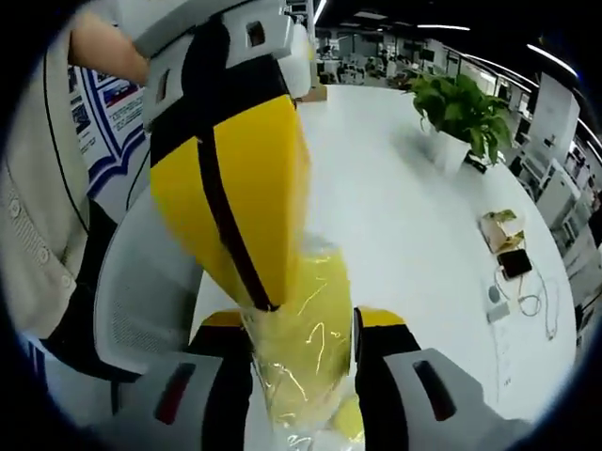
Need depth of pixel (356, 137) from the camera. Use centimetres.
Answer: 65 cm.
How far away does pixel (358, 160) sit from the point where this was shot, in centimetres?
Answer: 56 cm.
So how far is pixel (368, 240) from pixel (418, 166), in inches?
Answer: 14 in.
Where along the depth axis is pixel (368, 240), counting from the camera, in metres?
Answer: 0.37 m.
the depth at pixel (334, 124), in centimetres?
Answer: 74 cm.
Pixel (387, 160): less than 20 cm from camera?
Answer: No.
